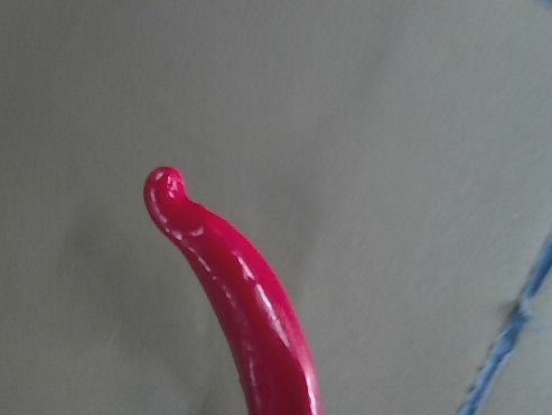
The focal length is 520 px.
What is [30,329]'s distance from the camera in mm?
211

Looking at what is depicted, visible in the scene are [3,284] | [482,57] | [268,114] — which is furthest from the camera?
[482,57]

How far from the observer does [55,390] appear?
21.4 cm

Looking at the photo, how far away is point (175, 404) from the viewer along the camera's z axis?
22.5 cm

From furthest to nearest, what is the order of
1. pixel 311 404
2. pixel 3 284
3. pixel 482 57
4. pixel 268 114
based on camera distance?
pixel 482 57, pixel 268 114, pixel 3 284, pixel 311 404

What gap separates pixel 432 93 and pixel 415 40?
26mm

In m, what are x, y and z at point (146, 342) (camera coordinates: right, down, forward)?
(-0.056, 0.058, 0.222)

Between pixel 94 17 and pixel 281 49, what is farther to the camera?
pixel 281 49

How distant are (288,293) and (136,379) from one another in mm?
77

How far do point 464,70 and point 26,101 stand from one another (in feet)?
0.662

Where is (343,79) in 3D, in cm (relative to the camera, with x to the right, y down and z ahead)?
(3.1, -6.0, 24.5)

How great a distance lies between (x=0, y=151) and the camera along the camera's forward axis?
0.684 feet

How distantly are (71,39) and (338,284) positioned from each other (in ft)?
0.522

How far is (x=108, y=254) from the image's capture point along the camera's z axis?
8.59 inches

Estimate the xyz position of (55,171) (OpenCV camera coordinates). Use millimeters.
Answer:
(-92, -15, 213)

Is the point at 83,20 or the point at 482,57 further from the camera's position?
the point at 482,57

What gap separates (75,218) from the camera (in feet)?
0.706

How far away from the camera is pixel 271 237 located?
237 mm

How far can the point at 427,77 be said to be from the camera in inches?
10.04

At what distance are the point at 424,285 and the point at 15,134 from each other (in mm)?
196

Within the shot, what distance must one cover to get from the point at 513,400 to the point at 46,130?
24.8 cm

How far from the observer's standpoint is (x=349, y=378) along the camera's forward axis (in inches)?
9.65

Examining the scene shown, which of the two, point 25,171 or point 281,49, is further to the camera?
point 281,49
